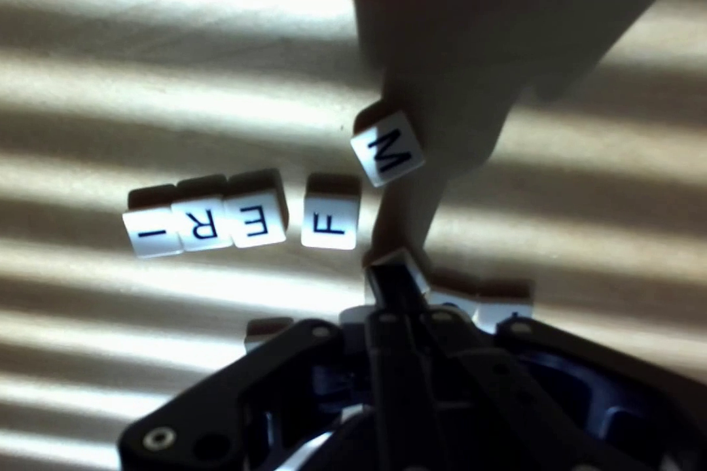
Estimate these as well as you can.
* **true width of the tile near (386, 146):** 18 mm
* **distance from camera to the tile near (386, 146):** 150 mm
